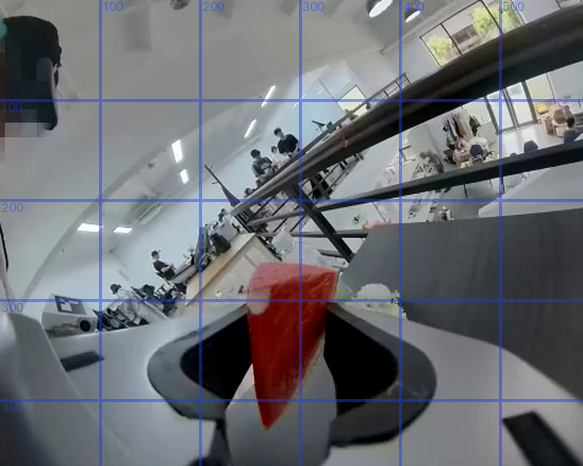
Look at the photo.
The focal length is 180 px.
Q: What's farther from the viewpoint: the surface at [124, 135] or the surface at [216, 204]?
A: The surface at [216, 204].
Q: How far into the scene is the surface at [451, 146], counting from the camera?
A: 4.72 m.
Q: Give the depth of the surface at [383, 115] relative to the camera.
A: 0.33 m.
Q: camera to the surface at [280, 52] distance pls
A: 2.55 m.
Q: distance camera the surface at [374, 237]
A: 0.48 m.
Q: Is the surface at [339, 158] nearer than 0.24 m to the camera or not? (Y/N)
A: N.
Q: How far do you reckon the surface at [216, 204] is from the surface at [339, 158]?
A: 6.93 m.
